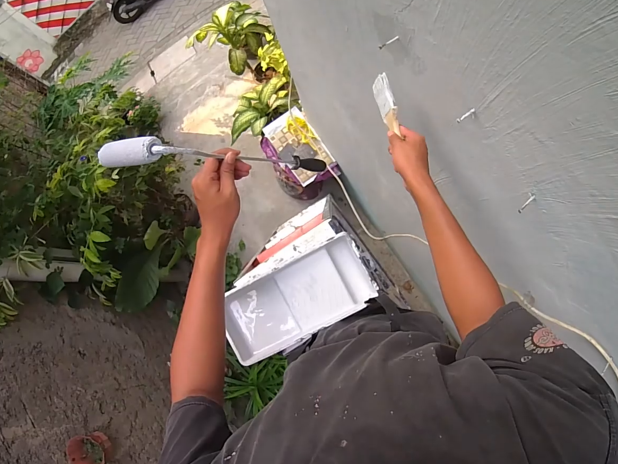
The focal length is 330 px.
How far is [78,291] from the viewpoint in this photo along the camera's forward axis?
1527mm

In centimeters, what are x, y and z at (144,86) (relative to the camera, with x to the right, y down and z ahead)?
(-214.9, -186.6, 351.4)

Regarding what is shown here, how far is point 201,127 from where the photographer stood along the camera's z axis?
297.0 centimetres

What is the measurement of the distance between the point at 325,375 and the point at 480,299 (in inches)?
10.14

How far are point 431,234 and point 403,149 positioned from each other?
154 mm

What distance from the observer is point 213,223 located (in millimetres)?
471

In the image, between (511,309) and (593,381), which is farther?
(511,309)

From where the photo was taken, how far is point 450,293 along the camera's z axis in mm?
460

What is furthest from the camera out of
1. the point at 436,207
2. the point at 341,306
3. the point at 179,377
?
the point at 341,306

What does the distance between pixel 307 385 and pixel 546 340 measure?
258 mm

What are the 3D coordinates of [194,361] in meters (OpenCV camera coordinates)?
(-0.168, 0.179, 0.421)

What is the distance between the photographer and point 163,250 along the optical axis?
2.23 m

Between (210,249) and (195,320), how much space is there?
0.349 ft

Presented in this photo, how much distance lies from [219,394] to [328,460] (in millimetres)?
285

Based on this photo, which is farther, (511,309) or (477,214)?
(477,214)

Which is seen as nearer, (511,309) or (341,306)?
(511,309)

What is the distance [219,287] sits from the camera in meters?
0.48

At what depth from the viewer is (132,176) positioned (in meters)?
2.01

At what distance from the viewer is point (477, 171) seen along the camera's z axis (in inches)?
22.42

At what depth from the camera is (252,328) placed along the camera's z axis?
0.75 meters

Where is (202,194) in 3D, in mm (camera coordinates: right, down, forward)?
(-157, -57, 460)

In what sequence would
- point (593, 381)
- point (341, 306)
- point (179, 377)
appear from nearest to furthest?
point (593, 381)
point (179, 377)
point (341, 306)

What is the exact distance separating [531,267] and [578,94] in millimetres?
445
